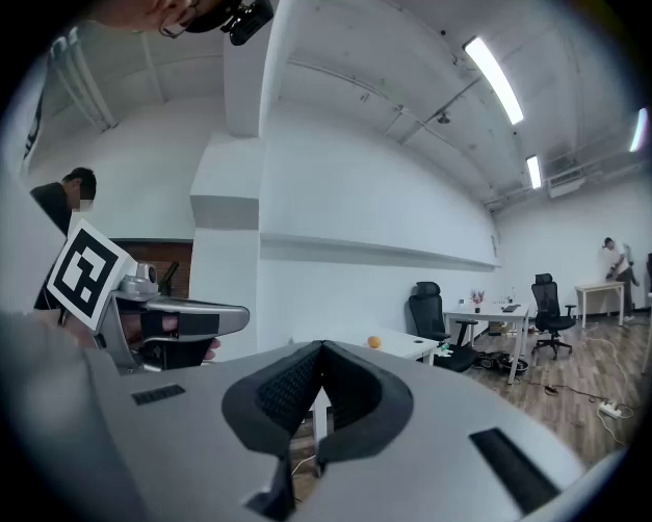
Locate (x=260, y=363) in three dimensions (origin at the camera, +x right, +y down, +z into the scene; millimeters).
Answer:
(-35, 54, 71)

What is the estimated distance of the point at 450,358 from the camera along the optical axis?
101.7 cm

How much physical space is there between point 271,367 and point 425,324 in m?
1.715

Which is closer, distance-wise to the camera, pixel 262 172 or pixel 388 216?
pixel 262 172

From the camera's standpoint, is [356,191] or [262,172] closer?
[262,172]

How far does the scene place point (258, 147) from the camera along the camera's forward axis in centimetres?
84.9

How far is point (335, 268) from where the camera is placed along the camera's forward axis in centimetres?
124.4

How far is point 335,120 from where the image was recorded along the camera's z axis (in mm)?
1385

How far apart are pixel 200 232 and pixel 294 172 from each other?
2.581 feet

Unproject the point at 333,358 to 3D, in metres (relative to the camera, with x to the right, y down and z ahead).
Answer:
(0.004, 0.061, 0.089)

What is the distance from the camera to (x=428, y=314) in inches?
54.19

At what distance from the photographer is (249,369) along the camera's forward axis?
6.3 cm

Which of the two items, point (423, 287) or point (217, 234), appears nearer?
point (217, 234)

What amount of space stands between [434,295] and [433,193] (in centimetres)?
131.8

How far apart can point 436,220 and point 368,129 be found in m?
1.379

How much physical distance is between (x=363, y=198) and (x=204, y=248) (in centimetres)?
123.3

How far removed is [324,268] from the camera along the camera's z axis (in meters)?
1.216

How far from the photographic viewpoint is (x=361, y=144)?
1.432 metres

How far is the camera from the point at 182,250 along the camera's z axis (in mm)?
915

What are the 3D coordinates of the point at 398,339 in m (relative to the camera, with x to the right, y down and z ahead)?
(0.484, 0.523, 0.924)

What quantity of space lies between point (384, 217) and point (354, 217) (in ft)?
1.051

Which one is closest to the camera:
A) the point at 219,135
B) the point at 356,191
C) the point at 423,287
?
the point at 219,135

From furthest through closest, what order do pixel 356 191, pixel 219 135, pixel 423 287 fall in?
pixel 423 287, pixel 356 191, pixel 219 135
